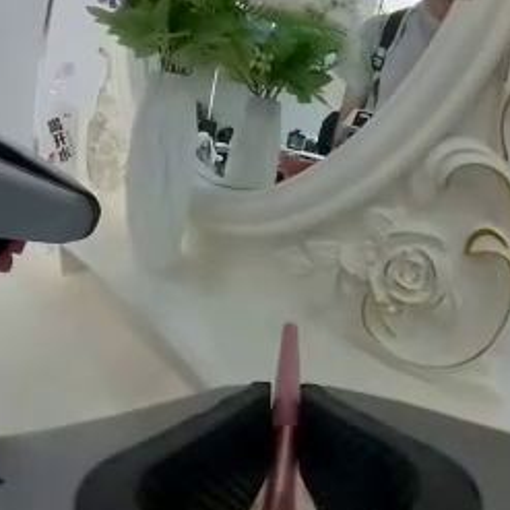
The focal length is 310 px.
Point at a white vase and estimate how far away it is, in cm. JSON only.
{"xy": [162, 147], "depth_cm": 27.6}
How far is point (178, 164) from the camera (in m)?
0.290
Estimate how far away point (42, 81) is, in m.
0.958
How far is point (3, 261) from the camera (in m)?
0.138
